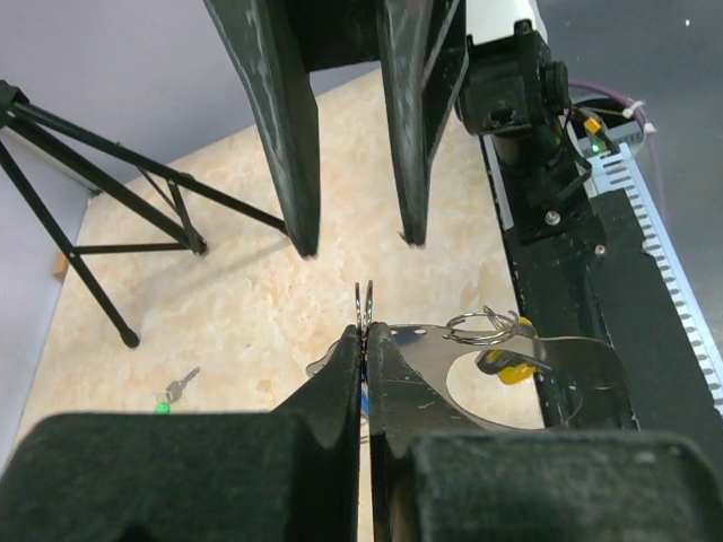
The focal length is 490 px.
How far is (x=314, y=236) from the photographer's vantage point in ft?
0.431

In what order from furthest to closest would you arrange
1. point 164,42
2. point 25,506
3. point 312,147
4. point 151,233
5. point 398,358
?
point 151,233 → point 164,42 → point 312,147 → point 398,358 → point 25,506

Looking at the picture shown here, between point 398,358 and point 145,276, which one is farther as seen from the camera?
point 145,276

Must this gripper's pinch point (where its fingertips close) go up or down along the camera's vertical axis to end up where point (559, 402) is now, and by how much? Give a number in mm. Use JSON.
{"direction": "down", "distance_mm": 85}

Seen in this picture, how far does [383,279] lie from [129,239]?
0.477 metres

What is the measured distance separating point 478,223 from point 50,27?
639 mm

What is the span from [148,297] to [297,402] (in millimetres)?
666

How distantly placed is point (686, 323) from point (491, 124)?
216 millimetres

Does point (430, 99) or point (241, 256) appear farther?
point (241, 256)

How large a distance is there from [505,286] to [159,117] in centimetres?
64.4

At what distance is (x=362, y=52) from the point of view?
165 millimetres

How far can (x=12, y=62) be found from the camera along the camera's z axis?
2.331 feet

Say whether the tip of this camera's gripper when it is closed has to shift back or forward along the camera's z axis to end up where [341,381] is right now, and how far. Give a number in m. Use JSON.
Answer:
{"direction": "back", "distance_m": 0.051}

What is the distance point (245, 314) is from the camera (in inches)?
23.14

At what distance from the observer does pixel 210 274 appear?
649 millimetres

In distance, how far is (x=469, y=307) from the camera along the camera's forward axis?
1.508 feet

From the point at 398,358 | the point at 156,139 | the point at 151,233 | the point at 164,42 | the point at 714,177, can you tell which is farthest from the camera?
the point at 156,139

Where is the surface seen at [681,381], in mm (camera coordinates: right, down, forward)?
(235, 81, 351)

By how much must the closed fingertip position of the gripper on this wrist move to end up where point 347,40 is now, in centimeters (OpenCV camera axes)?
(-0.7, -9.6, 1.2)

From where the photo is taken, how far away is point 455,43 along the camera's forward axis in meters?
0.158

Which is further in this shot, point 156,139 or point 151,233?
point 156,139

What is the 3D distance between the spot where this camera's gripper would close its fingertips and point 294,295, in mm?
426

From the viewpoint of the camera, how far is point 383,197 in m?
0.573

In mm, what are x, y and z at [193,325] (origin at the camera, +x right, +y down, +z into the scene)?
(-212, 69, 620)

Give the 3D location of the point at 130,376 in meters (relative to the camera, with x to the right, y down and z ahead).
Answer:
(-0.299, 0.137, 0.632)

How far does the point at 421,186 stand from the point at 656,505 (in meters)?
0.094

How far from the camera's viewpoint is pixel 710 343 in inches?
13.95
